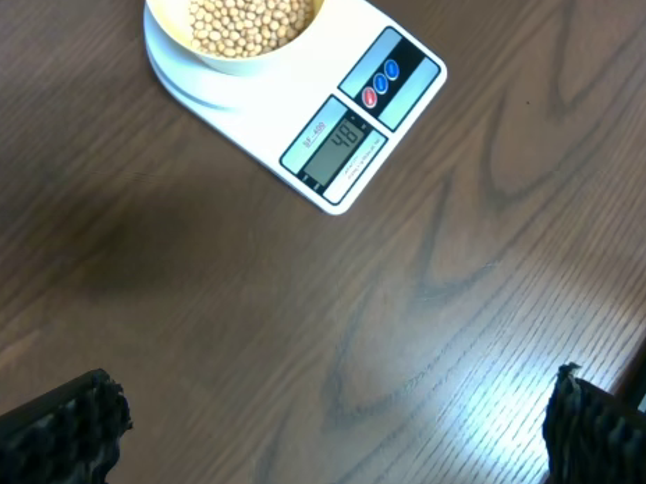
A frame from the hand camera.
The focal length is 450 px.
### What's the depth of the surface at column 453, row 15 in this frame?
0.379 m

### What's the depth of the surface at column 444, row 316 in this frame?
0.344 m

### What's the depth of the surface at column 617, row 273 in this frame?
0.349 m

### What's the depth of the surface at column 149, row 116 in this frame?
0.365 m

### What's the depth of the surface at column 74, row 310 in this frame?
0.343 m

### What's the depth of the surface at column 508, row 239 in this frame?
0.352 m

